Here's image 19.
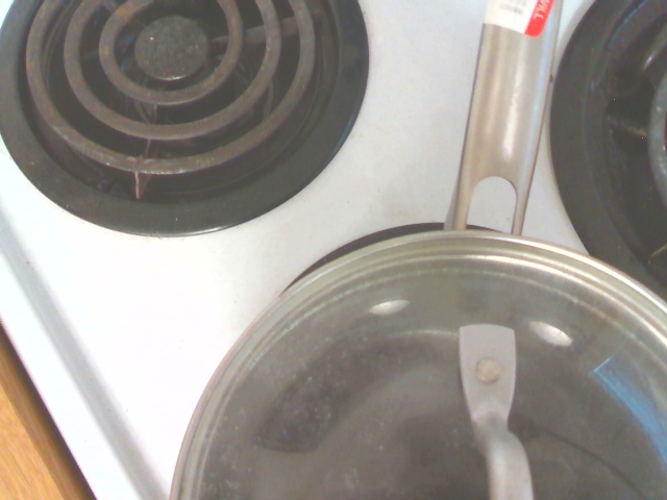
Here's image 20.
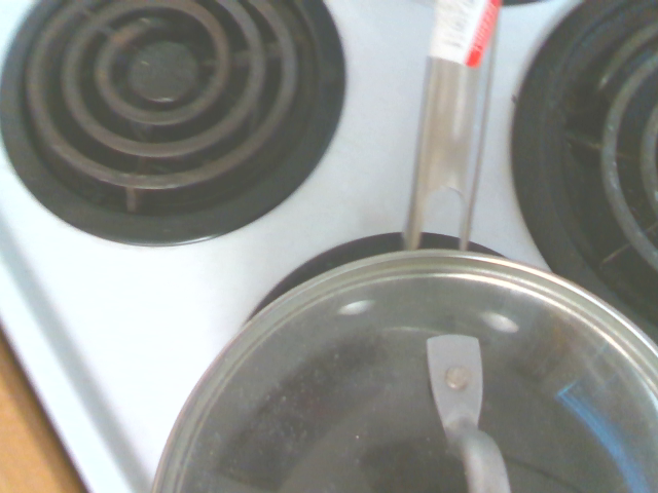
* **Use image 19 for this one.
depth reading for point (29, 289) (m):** 0.286
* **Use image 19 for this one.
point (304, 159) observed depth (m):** 0.305
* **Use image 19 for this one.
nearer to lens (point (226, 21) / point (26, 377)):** point (26, 377)
